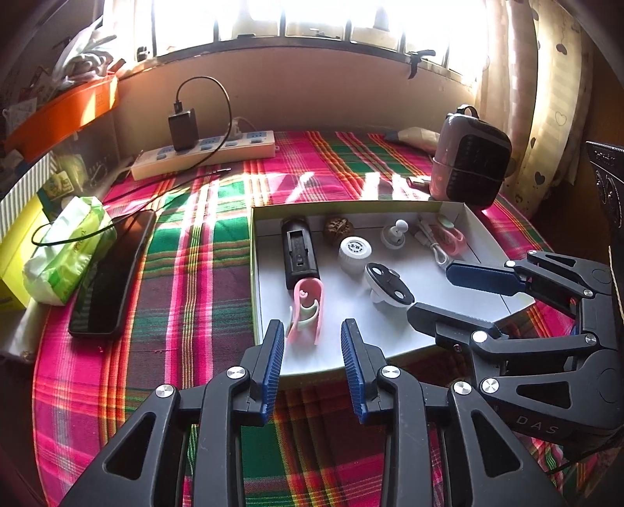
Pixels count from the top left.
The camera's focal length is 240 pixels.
Operator: Would pulling the white cap at (354, 252) toward the black phone mean dragging it to the right in the image?
1) no
2) yes
Robot: 1) no
Operator: Which way, right or left, would the pink clip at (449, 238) travel in the picture if someone kicked it straight at the white cap at (354, 252)?
1) right
2) left
Robot: 2) left
Operator: Counting pixel columns from the left edge, does the black phone sit in a higher-numbered column than the pink clip?
1) no
2) yes
Robot: 1) no
